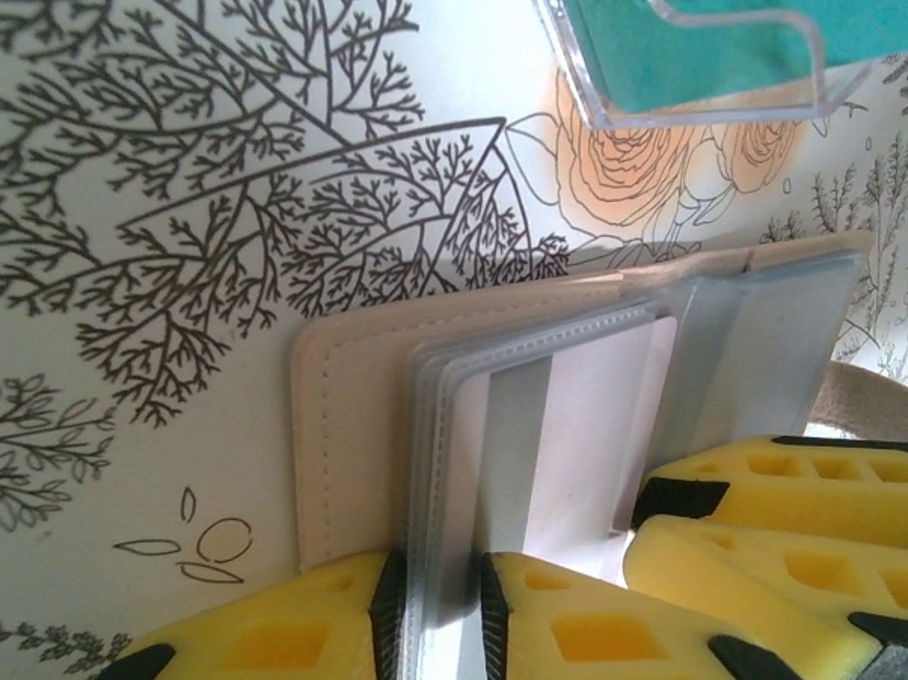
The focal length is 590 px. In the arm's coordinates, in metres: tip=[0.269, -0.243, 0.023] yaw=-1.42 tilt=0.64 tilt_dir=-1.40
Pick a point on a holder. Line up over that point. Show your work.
Holder: at (347, 438)
Where the gripper would land: (441, 577)
Offset right in the picture: about -0.011 m
Offset up in the picture: about 0.027 m
Picture right, in the arm's axes = (cos(yaw), sin(yaw)) = (cos(-1.42), sin(-1.42)) = (0.150, -0.989)
Picture up, in the arm's axes = (-sin(yaw), cos(yaw)) = (0.989, 0.150)
Move = offset right * picture right + offset up * picture up = -0.011 * (0.150, -0.989) + 0.027 * (0.989, 0.150) = (0.025, 0.015) m
Goal = tip + move = (0.269, -0.243) + (0.025, 0.015) = (0.294, -0.228) m
Length of the move = sqrt(0.025^2 + 0.015^2) = 0.029 m
Lined up already (within 0.02 m)? 0.029 >= 0.02, so no
